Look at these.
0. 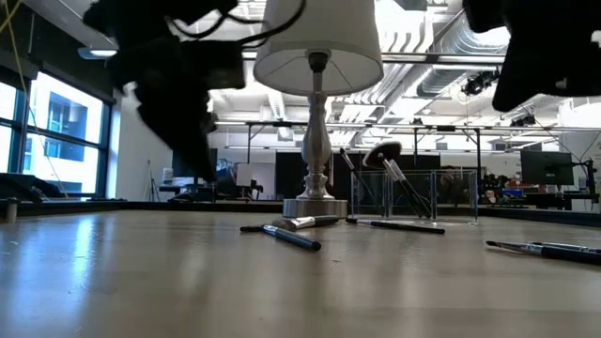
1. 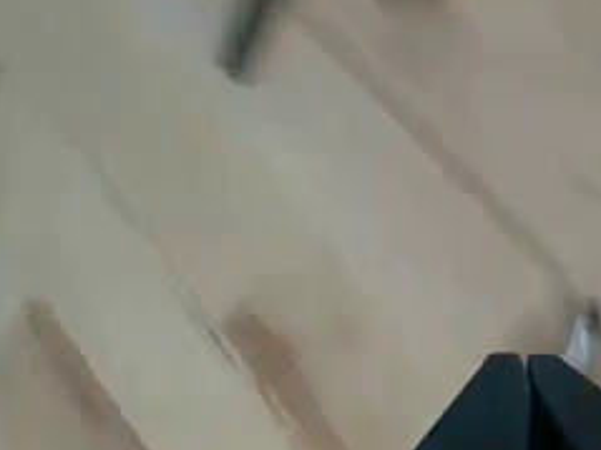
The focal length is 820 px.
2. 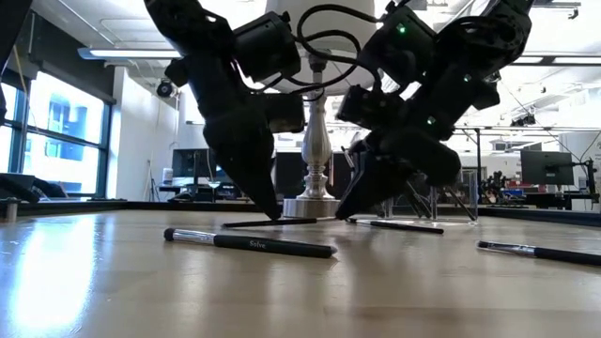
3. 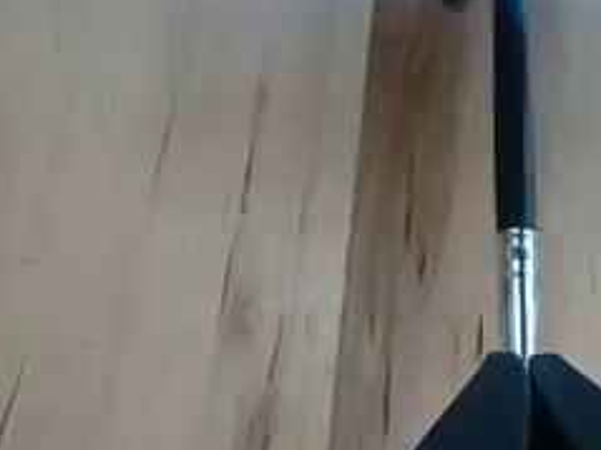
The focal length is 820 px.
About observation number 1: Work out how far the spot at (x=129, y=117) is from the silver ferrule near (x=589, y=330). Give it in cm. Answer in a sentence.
The straight-line distance between the spot at (x=129, y=117) and the silver ferrule near (x=589, y=330) is 16.1 cm.
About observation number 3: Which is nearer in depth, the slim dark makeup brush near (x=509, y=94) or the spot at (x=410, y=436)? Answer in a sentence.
Comparing how far the slim dark makeup brush near (x=509, y=94) and the spot at (x=410, y=436) are from the camera, the nearer is the spot at (x=410, y=436).
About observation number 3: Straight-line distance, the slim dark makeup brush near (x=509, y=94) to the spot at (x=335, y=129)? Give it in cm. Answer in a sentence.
The 3D distance between the slim dark makeup brush near (x=509, y=94) and the spot at (x=335, y=129) comes to 3.1 cm.
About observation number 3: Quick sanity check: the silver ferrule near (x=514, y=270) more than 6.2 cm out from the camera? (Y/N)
Y.
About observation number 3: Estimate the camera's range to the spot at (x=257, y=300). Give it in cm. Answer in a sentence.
The spot at (x=257, y=300) sits 12.7 cm from the camera.
